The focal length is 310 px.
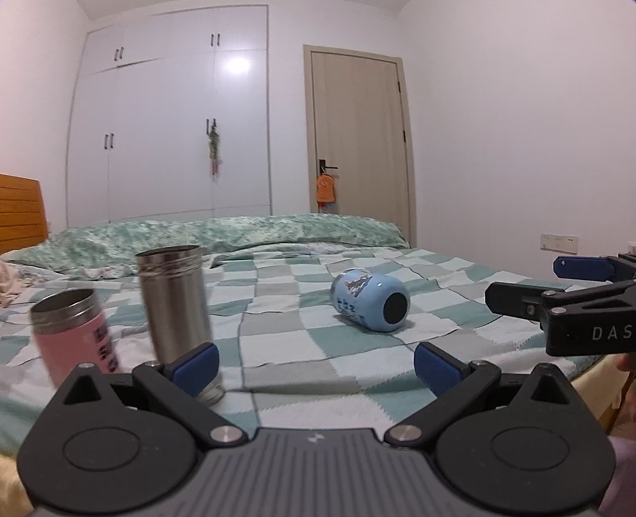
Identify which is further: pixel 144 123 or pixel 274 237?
pixel 144 123

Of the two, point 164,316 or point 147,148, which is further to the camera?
point 147,148

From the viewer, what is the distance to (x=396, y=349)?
1.163 ft

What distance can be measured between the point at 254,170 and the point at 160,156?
0.754m

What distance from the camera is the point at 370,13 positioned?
2.260 m

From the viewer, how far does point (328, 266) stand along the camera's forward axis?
3.036ft

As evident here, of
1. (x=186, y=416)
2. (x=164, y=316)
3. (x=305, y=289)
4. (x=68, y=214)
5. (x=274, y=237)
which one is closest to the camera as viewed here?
(x=186, y=416)

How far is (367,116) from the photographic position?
2.388 metres

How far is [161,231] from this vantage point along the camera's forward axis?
1.167m

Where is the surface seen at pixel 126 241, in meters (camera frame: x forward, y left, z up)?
(1.095, 0.791, 0.076)

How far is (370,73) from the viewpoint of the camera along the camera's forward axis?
2.342 m

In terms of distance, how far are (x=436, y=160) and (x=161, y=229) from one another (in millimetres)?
2034

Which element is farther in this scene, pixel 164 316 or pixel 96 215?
pixel 96 215

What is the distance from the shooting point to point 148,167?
2022mm

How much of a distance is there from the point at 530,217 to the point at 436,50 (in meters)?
1.559

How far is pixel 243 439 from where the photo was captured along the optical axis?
58 mm

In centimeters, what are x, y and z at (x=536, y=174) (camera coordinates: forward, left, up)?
(133.7, -120.4, 47.5)

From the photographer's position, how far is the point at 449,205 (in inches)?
85.14

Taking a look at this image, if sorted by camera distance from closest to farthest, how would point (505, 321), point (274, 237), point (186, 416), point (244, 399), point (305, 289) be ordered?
point (186, 416), point (244, 399), point (505, 321), point (305, 289), point (274, 237)

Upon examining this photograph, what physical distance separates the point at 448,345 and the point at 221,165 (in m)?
2.174

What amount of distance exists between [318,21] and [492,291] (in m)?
2.946

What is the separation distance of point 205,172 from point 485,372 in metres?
2.346

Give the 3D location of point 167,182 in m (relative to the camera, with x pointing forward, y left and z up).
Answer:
(2.076, 1.135, 0.581)
